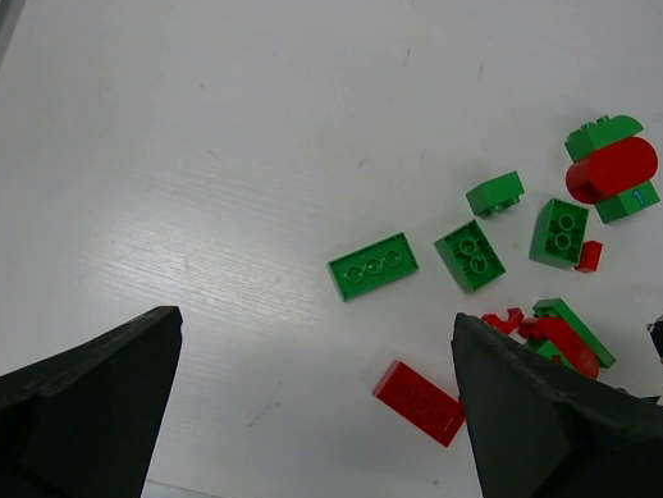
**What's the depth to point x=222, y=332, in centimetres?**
37.1

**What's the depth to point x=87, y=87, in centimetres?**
39.0

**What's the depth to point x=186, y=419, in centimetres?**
35.9

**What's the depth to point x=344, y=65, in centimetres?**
41.7

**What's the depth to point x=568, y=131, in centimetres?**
43.0

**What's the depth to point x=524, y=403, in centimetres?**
9.2

